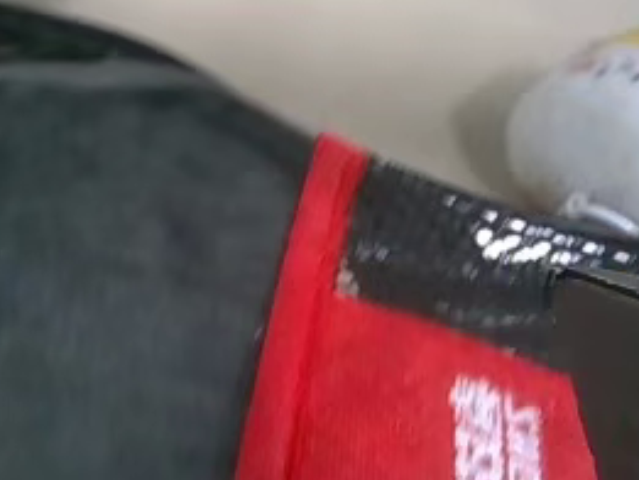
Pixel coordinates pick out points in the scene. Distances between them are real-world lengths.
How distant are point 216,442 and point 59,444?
30 millimetres

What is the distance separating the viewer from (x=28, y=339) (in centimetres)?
18.4

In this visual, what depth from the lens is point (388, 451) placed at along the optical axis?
19.1cm

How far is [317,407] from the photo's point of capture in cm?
19.4

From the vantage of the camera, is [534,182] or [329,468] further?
[534,182]

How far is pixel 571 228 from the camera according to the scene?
24.2 centimetres

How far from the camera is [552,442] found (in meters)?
0.202

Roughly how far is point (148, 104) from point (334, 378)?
0.084 metres

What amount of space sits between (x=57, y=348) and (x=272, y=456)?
4.7cm

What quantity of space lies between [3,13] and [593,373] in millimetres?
181

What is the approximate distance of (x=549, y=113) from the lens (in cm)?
26.0

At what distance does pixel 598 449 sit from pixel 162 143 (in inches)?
5.89

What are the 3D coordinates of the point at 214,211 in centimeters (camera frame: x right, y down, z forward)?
(-2.5, -0.6, 22.0)

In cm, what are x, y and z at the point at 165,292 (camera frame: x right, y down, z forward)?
(-3.3, 1.1, 20.2)

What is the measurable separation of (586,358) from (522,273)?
0.129 meters

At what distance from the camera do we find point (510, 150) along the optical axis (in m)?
0.271

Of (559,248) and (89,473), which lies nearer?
(89,473)

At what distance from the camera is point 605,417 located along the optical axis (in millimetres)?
99

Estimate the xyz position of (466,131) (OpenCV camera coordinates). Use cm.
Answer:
(4.0, -3.1, 28.2)

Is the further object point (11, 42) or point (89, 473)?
point (11, 42)

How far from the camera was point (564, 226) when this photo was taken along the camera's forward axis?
0.793ft
